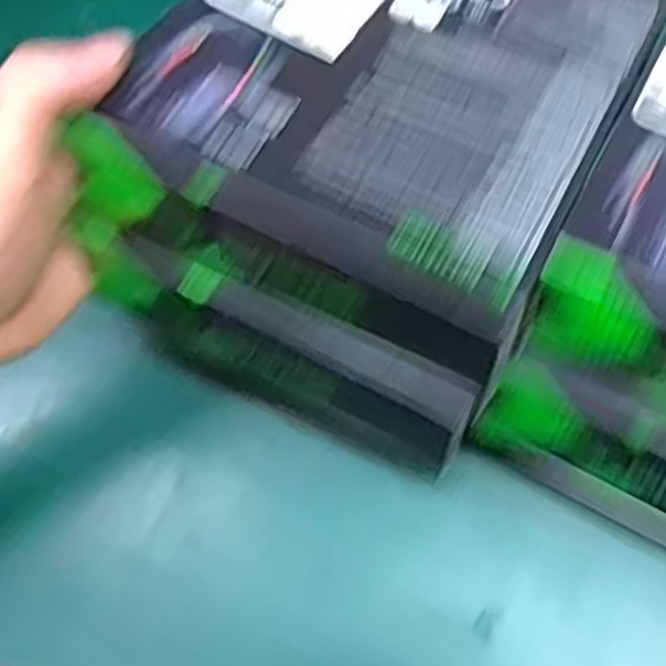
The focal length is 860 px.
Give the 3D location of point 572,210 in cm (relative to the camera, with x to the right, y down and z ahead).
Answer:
(7.4, -3.8, 25.7)

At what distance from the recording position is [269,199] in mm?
263

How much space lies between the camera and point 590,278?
25.2 cm

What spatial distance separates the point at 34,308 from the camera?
32.2 cm

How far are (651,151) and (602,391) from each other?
0.082m

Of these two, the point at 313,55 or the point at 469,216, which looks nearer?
the point at 469,216

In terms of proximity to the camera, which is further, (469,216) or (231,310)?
(231,310)

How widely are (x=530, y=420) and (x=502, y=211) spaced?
88 mm

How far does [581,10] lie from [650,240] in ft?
0.367

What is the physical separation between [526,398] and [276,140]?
0.125 meters

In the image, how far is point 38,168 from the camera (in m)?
0.273

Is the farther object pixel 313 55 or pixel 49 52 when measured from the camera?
pixel 313 55

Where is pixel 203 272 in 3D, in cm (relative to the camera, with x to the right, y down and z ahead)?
(-4.3, -2.2, 30.3)

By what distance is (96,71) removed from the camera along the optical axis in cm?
26.6

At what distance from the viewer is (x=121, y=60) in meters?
0.269

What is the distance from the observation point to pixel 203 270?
303mm

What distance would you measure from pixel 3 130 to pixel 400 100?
12.1 cm

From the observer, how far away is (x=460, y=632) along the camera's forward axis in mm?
527

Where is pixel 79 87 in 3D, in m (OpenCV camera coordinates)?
(-0.076, -0.075, 0.265)

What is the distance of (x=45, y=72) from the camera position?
25.9 cm

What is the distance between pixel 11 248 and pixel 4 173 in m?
0.027
